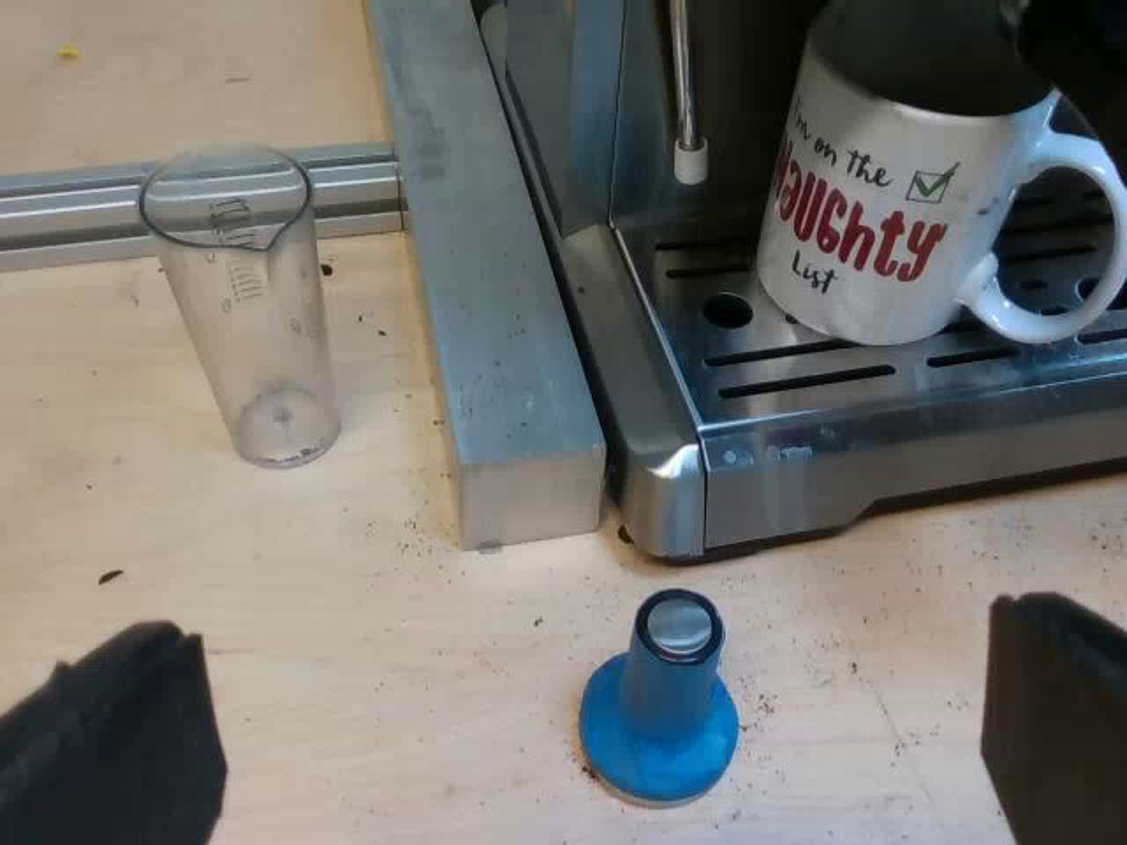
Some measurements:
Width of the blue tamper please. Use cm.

4.7 centimeters

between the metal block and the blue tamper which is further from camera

the metal block

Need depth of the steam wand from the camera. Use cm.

38.3 centimeters

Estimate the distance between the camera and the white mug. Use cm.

34.2 centimeters

